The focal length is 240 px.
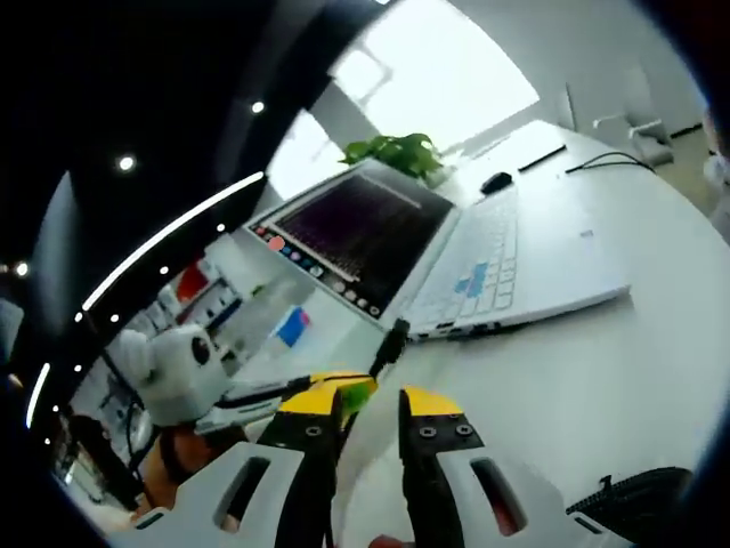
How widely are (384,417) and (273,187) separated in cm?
487.2

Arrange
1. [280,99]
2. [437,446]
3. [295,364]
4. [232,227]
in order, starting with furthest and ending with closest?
[232,227], [280,99], [295,364], [437,446]

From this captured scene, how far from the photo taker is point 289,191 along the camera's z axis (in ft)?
13.40

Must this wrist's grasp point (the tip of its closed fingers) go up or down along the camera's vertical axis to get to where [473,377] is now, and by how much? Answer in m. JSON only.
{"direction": "down", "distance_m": 0.025}

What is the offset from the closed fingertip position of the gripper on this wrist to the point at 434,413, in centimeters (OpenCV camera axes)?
(1.5, 0.3, -4.0)

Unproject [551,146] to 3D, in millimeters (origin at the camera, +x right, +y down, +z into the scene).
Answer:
(516, -369, 475)

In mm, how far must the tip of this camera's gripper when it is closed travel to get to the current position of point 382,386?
122

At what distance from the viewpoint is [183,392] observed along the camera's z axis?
4.35 inches

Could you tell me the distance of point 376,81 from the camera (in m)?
2.15

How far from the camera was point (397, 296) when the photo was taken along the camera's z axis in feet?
0.97

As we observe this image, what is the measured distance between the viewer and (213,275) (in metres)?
4.13

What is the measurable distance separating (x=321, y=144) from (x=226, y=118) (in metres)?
1.47

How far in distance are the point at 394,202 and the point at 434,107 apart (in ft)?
7.99

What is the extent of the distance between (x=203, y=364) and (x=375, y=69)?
3.11 m

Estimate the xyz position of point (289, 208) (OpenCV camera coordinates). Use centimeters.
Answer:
(-12.5, -10.3, 34.5)

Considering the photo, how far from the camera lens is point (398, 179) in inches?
19.19

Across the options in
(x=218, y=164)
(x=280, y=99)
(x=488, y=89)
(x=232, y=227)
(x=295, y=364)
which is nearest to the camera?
(x=295, y=364)

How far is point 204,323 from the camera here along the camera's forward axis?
11.978 ft

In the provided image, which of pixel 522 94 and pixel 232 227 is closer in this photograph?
pixel 522 94

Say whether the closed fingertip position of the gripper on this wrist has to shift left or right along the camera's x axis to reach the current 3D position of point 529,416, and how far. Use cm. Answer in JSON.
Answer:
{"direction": "right", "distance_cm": 8.6}

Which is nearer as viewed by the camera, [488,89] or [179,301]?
[488,89]

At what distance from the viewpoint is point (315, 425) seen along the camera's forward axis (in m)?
0.07

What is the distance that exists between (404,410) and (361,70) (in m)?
3.23

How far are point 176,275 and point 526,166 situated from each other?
520.5 centimetres

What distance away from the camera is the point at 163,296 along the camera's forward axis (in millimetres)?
3244

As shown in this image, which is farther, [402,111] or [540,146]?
[402,111]

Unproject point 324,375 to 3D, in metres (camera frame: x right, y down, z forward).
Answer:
(-0.038, 0.081, 0.183)
